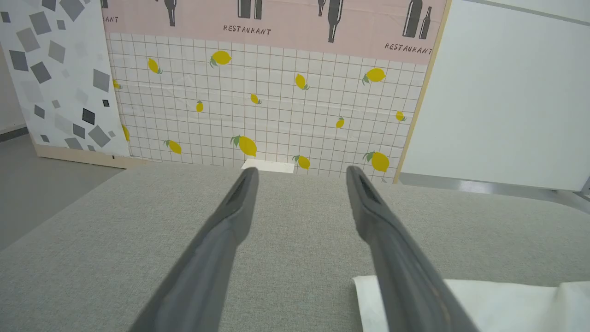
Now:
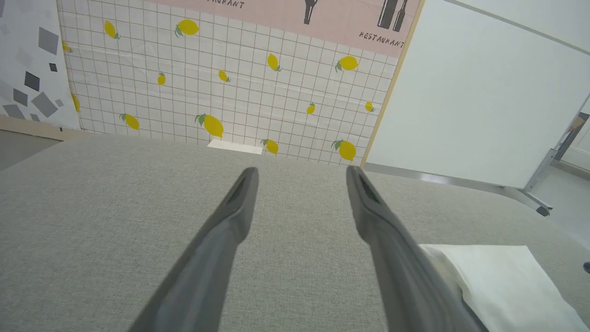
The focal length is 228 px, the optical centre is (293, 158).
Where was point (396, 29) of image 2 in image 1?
[423, 37]
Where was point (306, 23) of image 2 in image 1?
[330, 41]
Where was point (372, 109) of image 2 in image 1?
[403, 118]
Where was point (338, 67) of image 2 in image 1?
[365, 80]
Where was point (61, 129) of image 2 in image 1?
[113, 157]
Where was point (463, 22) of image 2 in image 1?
[493, 21]
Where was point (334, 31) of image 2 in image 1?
[359, 46]
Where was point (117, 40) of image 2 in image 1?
[159, 75]
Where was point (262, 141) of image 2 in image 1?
[294, 157]
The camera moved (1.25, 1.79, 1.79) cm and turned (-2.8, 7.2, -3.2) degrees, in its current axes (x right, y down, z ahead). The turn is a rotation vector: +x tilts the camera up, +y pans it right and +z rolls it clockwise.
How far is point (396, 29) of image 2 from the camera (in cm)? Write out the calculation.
Same point in image 1: (423, 37)
Lens distortion: small
Corrected for the turn = (423, 37) rotated by (2.8, -7.2, 3.2) degrees = (397, 37)
Parallax in y = 37 − 29 = 8 px, too small to triangulate
Estimated depth ≈ 81.3 cm
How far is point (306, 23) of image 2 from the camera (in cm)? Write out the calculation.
Same point in image 1: (330, 41)
Lens distortion: small
Corrected for the turn = (330, 41) rotated by (2.8, -7.2, 3.2) degrees = (308, 30)
Parallax in y = 30 − 23 = 7 px, too small to triangulate
Estimated depth ≈ 80.0 cm
